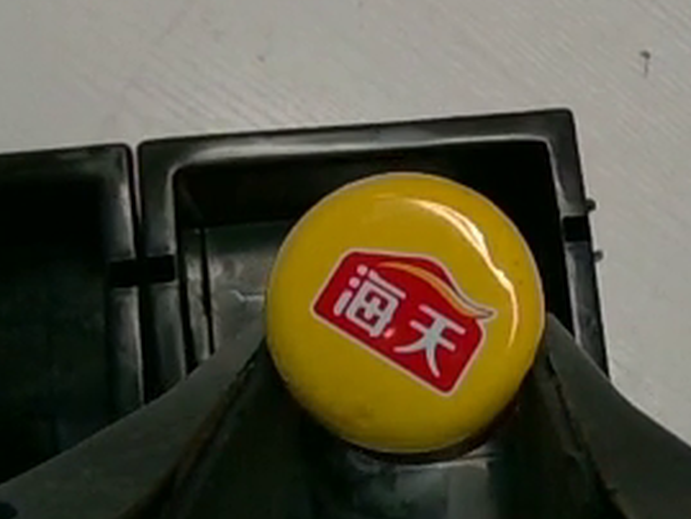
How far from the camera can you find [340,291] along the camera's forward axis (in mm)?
118

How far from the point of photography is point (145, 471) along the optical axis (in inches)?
3.49

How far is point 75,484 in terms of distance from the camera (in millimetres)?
86

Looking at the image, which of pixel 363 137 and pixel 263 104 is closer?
pixel 363 137

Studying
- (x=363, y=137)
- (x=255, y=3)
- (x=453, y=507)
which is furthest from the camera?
(x=255, y=3)

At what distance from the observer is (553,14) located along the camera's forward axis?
36.5cm

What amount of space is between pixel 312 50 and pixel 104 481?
0.946 feet

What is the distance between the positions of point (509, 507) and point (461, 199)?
0.239 meters

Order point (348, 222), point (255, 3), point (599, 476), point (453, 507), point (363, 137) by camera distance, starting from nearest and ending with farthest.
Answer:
1. point (599, 476)
2. point (348, 222)
3. point (363, 137)
4. point (453, 507)
5. point (255, 3)

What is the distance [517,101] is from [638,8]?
61mm

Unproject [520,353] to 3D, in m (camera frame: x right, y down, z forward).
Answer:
(0.021, 0.011, 0.117)

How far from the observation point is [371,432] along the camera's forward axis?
116 mm

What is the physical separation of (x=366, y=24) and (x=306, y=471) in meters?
0.157

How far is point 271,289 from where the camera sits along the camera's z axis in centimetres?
12.2

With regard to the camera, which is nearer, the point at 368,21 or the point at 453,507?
the point at 453,507

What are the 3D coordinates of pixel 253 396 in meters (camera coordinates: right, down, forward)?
(-0.010, 0.015, 0.112)

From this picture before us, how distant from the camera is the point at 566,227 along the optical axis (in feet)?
0.893

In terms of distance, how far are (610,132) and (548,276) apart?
10.6 cm

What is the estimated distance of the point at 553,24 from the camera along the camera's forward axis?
0.365 metres

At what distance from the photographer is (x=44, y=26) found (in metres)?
0.356

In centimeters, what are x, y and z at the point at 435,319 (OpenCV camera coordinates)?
(1.1, 0.7, 11.7)

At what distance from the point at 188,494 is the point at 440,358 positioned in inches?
1.52
